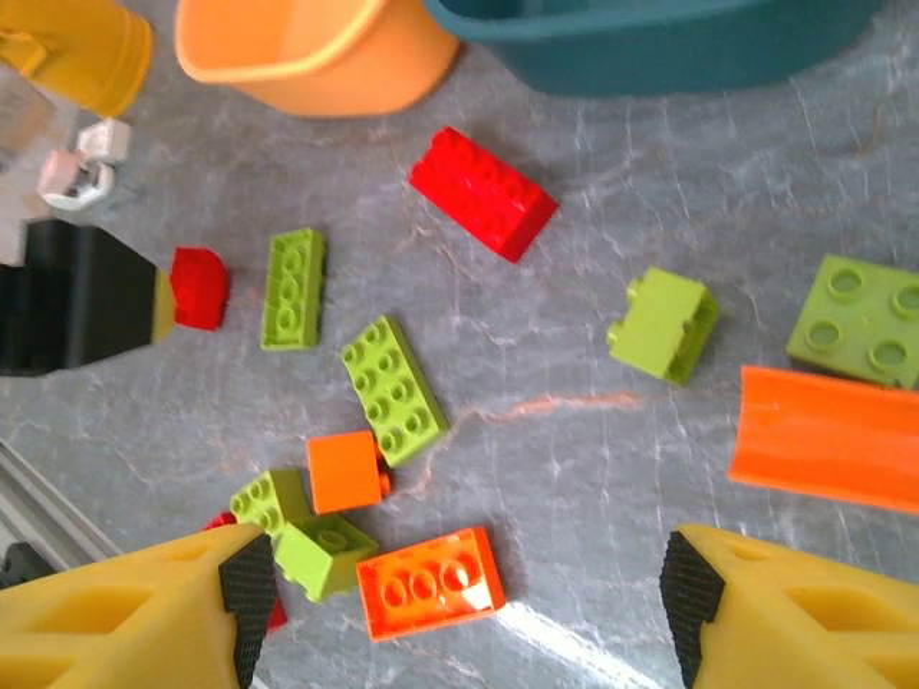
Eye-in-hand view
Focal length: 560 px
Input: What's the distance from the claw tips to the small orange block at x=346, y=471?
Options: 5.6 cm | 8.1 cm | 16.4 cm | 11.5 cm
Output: 16.4 cm
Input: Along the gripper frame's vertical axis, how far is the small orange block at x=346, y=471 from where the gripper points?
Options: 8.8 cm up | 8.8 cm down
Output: 8.8 cm down
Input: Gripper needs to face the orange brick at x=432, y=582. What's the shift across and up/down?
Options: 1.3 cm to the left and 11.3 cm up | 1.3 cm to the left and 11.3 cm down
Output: 1.3 cm to the left and 11.3 cm down
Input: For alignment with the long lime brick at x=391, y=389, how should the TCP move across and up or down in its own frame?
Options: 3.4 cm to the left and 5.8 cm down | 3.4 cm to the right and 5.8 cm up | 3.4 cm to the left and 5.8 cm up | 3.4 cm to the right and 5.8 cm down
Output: 3.4 cm to the left and 5.8 cm down
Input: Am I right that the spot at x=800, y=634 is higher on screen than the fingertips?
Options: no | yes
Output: no
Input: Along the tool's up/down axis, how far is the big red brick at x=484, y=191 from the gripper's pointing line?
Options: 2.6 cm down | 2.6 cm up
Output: 2.6 cm up
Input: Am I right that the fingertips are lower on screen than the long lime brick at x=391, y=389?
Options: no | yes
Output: yes
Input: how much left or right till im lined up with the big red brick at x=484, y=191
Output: 0.8 cm to the right
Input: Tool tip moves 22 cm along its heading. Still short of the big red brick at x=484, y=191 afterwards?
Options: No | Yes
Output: No
